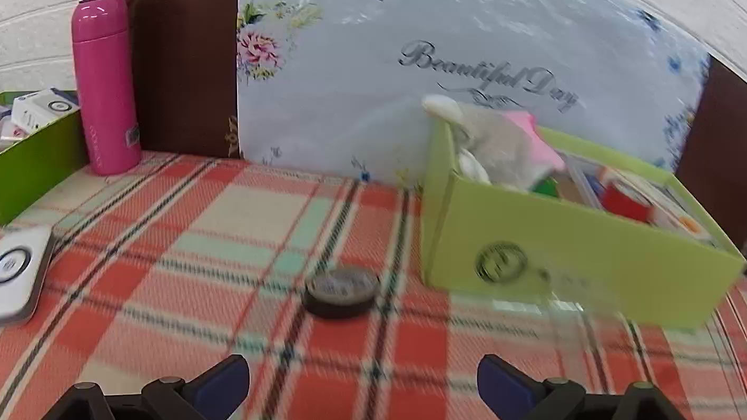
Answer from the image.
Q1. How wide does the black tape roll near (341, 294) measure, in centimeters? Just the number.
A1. 4.6

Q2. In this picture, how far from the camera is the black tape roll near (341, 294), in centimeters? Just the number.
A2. 23.1

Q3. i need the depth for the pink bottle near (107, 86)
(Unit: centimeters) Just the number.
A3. 30.3

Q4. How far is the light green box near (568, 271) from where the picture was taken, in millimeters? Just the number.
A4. 244

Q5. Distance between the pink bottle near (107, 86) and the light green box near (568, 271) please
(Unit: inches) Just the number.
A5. 17.4

